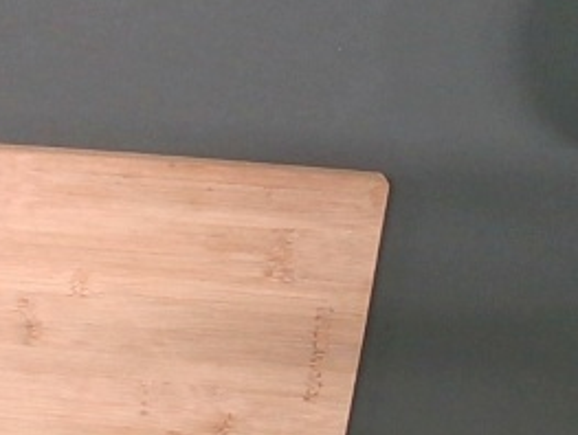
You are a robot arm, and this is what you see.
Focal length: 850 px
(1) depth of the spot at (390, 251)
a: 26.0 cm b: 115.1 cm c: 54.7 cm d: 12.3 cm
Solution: c
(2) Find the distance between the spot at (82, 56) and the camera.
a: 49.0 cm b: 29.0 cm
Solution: a
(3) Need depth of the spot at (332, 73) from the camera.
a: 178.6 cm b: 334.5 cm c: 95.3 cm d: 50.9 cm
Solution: d
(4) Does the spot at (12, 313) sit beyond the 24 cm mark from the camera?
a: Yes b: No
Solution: a
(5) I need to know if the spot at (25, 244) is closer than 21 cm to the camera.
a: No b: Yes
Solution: a
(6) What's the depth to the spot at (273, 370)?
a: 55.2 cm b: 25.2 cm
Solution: a
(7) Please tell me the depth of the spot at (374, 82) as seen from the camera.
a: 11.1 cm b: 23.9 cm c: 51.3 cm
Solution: c
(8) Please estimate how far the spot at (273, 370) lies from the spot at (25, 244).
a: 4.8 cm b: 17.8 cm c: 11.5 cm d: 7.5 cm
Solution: b
